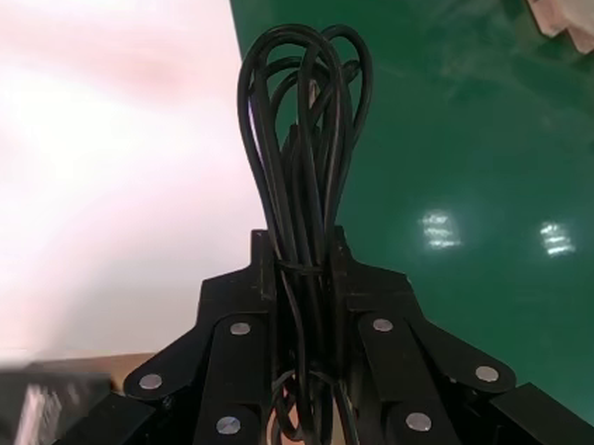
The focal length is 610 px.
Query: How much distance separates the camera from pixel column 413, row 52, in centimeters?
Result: About 238.3 centimeters from the camera.
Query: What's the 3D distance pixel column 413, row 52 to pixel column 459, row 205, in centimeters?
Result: Somewhere around 66.0 centimeters.
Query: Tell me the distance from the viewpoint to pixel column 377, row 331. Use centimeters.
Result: I'd say 11.4 centimeters.
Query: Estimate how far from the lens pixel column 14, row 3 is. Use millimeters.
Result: I'd say 447 millimeters.
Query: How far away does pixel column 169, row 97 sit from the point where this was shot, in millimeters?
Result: Around 502 millimeters.
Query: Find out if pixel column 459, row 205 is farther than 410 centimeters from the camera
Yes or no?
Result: No
